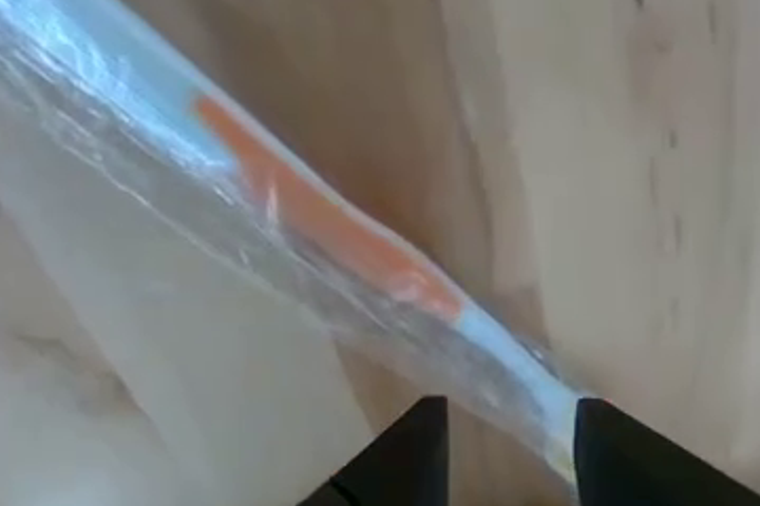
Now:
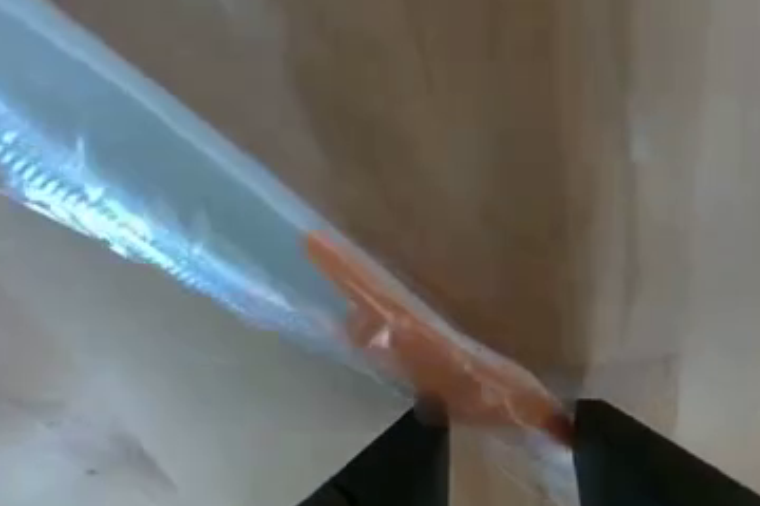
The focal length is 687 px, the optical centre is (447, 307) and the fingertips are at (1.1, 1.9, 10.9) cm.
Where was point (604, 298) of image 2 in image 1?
[467, 230]
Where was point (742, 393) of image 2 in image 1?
[599, 317]
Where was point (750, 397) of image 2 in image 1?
[607, 321]
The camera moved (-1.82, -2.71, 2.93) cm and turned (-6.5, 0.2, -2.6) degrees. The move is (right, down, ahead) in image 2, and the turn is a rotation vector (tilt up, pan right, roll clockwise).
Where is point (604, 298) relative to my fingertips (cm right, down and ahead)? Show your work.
Same point in image 1: (467, 230)
Lens distortion: small
Without the rotation = (467, 230) rotated by (6.5, -0.2, 2.6) degrees = (470, 151)
Disparity in y = 151 - 298 = -147 px
Pixels from centre = 151 - 307 = -156 px
Depth = (focal length * move down - pixels from centre * move ahead) / disparity = (687 * (-2.71) - (-156) * 2.93) / (-147) = (-1861.77 - (-457.08)) / (-147) = -1404.69 / (-147) = 9.6 cm
Right of the camera = (x - centre x) * depth / focal length = (604 - 447) * 9.6 / 687 = 2.2 cm
Down from the camera = (y - centre y) * depth / focal length = (298 - 307) * 9.6 / 687 = -0.1 cm
Offset = (right, down, depth) - fingertips = (2.2, -0.1, 9.6) - (1.1, 1.9, 10.9) = (1.1, -2.0, -1.3) cm
Would closing now pinch that exact spot? no
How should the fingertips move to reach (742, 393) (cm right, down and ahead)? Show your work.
Same point in image 1: (599, 317)
Lens distortion: small
Without the rotation = (599, 317) rotated by (6.5, -0.2, 2.6) degrees = (598, 246)
Disparity in y = 246 - 393 = -147 px
Pixels from centre = 246 - 307 = -61 px
Depth = (focal length * move down - pixels from centre * move ahead) / disparity = (687 * (-2.71) - (-61) * 2.93) / (-147) = (-1861.77 - (-178.73)) / (-147) = -1683.04 / (-147) = 11.4 cm
Right of the camera = (x - centre x) * depth / focal length = (742 - 447) * 11.4 / 687 = 4.9 cm
Down from the camera = (y - centre y) * depth / focal length = (393 - 307) * 11.4 / 687 = 1.4 cm
Offset = (right, down, depth) - fingertips = (4.9, 1.4, 11.4) - (1.1, 1.9, 10.9) = (3.8, -0.5, 0.5) cm
Would closing now pinch that exact spot? maybe
